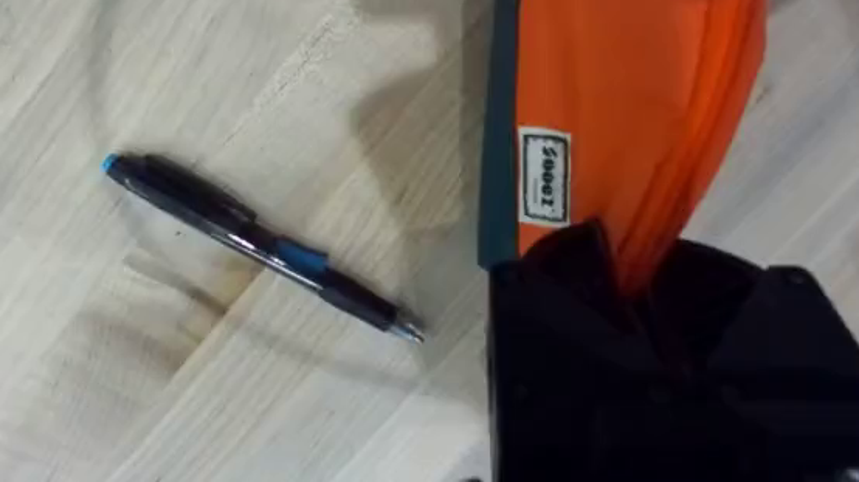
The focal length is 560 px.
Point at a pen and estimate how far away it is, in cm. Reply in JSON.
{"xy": [255, 241], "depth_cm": 23.3}
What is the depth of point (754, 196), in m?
0.274
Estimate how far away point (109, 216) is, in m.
0.225
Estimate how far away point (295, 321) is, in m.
0.251
